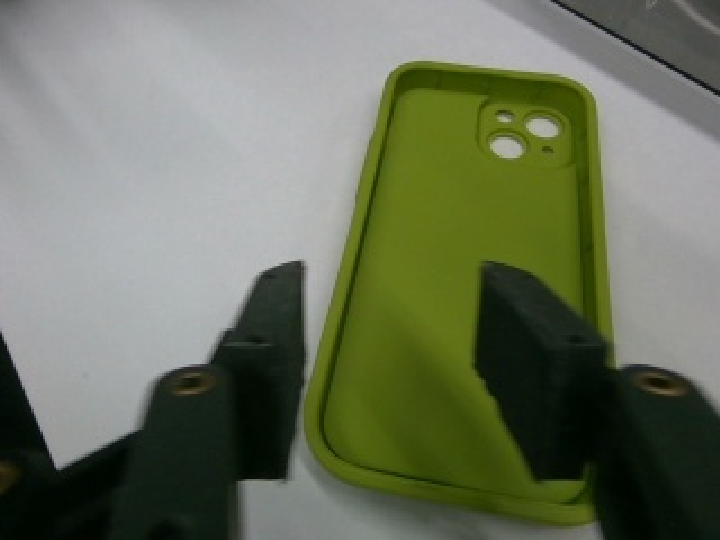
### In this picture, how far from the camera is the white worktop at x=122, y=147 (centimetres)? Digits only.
18.6

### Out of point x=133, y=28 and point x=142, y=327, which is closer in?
point x=142, y=327

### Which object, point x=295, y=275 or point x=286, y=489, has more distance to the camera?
point x=286, y=489

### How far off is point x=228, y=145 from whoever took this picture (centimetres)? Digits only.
18.6

